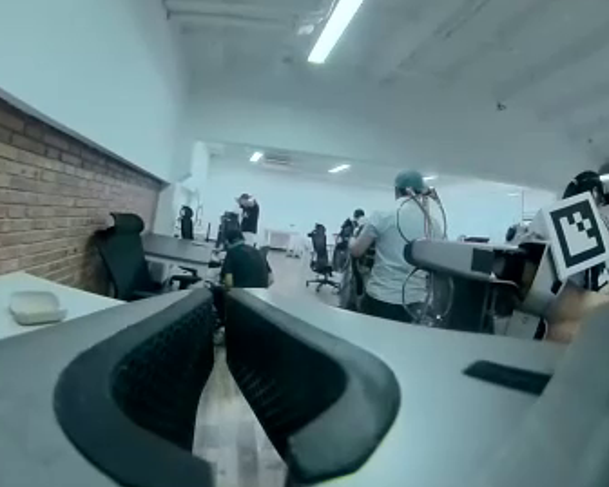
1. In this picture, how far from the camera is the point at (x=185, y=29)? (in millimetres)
2056 millimetres.
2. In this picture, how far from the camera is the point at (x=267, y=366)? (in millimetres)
98 millimetres.
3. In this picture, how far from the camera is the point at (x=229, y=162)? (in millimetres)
4705 millimetres.
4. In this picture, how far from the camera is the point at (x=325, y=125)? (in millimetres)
3599 millimetres.
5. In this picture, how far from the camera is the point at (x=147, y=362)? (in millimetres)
71 millimetres.
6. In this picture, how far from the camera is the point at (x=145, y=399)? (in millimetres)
71 millimetres.
